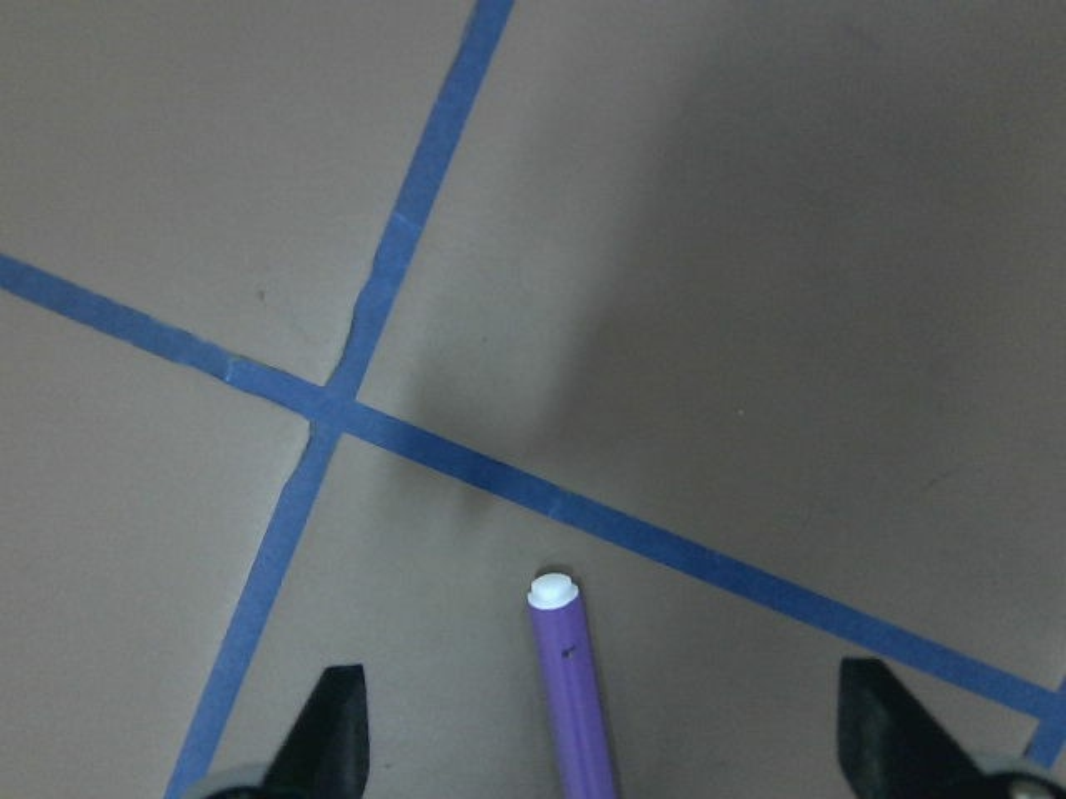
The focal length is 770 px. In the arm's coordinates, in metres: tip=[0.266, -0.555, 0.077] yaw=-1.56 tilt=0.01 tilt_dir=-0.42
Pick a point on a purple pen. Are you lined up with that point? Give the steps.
Purple pen: pixel (557, 608)
Where the gripper would land: (580, 571)
Error right in the image: about -0.007 m
Error up in the image: about -0.006 m
Image right, in the arm's axes = (cos(yaw), sin(yaw)) = (cos(-1.56), sin(-1.56)) = (0.011, -1.000)
Image up, in the arm's axes = (-sin(yaw), cos(yaw)) = (1.000, 0.011)
Move = error right * image right + error up * image up = -0.007 * (0.011, -1.000) + (-0.006) * (1.000, 0.011) = (-0.006, 0.007) m
New position = tip + move = (0.266, -0.555) + (-0.006, 0.007) = (0.260, -0.548) m
Distance to move = sqrt((-0.006)^2 + 0.007^2) = 0.009 m
Lined up (within 0.02 m)? 0.009 < 0.02, so yes
